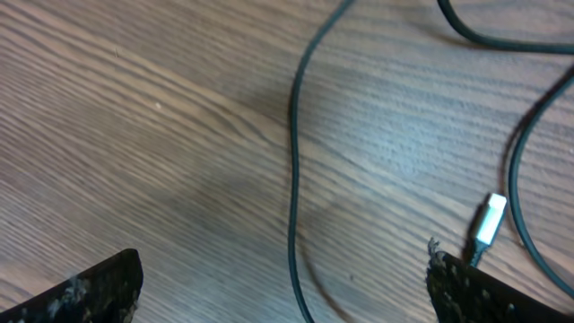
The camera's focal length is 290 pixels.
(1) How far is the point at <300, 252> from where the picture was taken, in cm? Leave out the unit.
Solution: 17.9
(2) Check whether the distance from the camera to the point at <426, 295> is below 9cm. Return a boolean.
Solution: false
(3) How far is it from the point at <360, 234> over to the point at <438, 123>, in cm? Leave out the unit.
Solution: 8.0
